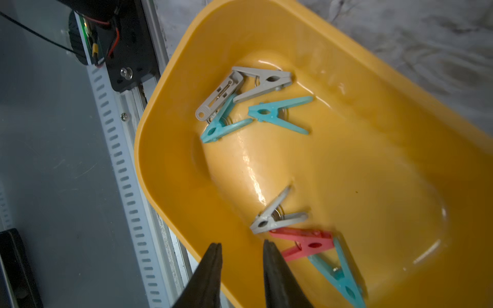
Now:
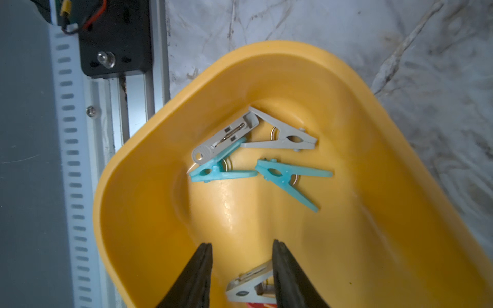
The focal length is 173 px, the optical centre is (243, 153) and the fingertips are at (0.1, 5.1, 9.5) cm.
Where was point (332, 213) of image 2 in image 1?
[323, 130]
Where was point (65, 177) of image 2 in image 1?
[116, 174]
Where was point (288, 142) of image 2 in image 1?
[268, 83]
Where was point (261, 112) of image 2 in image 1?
[241, 67]
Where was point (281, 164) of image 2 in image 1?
[267, 103]
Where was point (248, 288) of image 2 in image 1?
[266, 217]
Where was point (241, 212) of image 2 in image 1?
[247, 157]
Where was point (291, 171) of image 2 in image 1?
[277, 106]
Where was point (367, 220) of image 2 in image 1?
[355, 127]
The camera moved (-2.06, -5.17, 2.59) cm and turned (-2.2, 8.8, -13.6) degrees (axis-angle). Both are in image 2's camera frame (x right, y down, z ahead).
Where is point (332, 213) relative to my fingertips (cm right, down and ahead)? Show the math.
Same point in image 1: (323, 130)
Lens distortion: small, but non-square pixels can throw off triangulation
Depth by eye ≈ 13.6 cm
Right of the camera ≈ 7.1 cm
Down from the camera ≈ 4.4 cm
Offset = (right, down, depth) - fingertips = (7.1, 4.4, 13.6) - (0.1, 5.1, 9.5) = (7.0, -0.7, 4.1) cm
Between the fingers? no
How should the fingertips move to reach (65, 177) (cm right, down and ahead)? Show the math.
Same point in image 1: (116, 174)
Lens distortion: small
Without the rotation = (116, 174) rotated by (2.2, -8.8, 13.6) degrees = (69, 132)
Shift in y = 132 - 177 = -45 px
Pixels from centre = 132 - 153 = -21 px
Depth = (focal length · move down - pixels from centre · move ahead) / shift = (173 · (-5.17) - (-21) · 2.59) / (-45) = (-894.41 - (-54.39)) / (-45) = -840.02 / (-45) = 18.7 cm
Right of the camera = (x - centre x) · depth / focal length = (65 - 243) · 18.7 / 173 = -19.2 cm
Down from the camera = (y - centre y) · depth / focal length = (177 - 153) · 18.7 / 173 = 2.6 cm
Offset = (right, down, depth) - fingertips = (-19.2, 2.6, 18.7) - (0.1, 5.1, 9.5) = (-19.3, -2.5, 9.2) cm
Between the fingers? no
